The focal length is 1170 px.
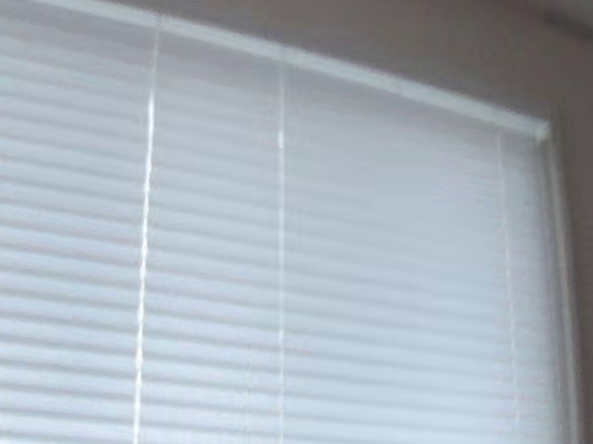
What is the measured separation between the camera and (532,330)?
149.9 cm

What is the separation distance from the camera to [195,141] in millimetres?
1358

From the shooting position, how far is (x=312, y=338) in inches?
52.33

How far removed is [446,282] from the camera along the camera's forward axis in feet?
4.789

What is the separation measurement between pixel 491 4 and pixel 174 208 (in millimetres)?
654

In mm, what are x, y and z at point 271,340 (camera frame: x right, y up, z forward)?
(-28, -133, 1304)

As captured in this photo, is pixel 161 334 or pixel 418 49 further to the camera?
pixel 418 49

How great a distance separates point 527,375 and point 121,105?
0.615 m

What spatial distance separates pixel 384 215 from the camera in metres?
1.450

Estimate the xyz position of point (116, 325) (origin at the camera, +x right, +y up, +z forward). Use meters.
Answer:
(-0.190, -0.109, 1.219)

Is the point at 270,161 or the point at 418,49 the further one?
the point at 418,49

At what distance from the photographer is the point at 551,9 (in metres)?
1.719

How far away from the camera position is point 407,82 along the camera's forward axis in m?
1.539

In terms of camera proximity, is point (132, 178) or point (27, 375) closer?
point (27, 375)

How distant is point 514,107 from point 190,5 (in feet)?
1.651

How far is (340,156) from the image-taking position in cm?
145.1

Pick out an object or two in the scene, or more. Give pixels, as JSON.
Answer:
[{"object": "window", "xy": [149, 294]}]

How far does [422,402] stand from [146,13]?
1.884 ft
